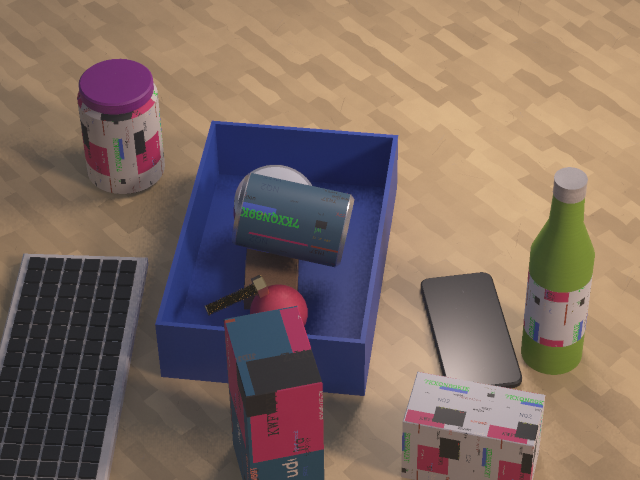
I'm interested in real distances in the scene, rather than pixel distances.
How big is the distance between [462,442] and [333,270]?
1.020 ft

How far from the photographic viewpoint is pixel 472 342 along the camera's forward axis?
5.768ft

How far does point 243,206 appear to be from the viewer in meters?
1.732

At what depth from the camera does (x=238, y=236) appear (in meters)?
1.744

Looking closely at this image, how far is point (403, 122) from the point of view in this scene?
2011mm

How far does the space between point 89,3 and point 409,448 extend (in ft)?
2.702

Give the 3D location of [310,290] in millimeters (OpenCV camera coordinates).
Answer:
(-10, 52, 1820)

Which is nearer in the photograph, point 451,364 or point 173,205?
point 451,364

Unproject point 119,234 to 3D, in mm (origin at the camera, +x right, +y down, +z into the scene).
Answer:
(-212, -6, 1887)

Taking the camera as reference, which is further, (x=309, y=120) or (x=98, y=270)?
(x=309, y=120)

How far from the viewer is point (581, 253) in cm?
163.6

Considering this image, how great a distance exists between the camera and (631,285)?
1.823 m

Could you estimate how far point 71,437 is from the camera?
1.667 meters

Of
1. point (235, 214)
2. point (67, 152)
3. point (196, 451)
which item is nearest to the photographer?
point (196, 451)

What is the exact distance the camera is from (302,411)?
1524 millimetres

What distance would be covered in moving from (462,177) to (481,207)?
0.168 ft

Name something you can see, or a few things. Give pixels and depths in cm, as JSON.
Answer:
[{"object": "bolt", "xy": [236, 297], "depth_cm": 172.8}, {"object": "jar", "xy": [121, 126], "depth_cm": 185.8}]

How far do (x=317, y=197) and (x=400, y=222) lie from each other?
17.7 cm
